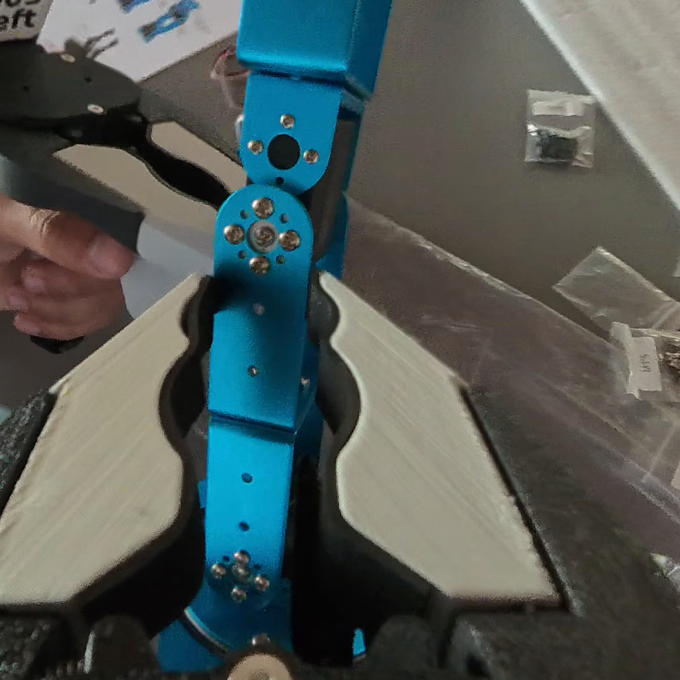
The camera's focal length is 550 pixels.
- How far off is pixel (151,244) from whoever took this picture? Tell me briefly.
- Looks like 0.173 m.
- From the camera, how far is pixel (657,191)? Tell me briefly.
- The depth is 0.364 m.
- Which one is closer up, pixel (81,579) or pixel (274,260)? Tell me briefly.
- Pretty sure it's pixel (81,579).
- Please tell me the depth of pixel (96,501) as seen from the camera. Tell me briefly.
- The depth is 0.070 m.
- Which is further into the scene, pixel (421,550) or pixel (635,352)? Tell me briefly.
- That would be pixel (635,352).
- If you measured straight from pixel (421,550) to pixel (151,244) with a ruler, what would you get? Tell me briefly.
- Around 0.137 m.
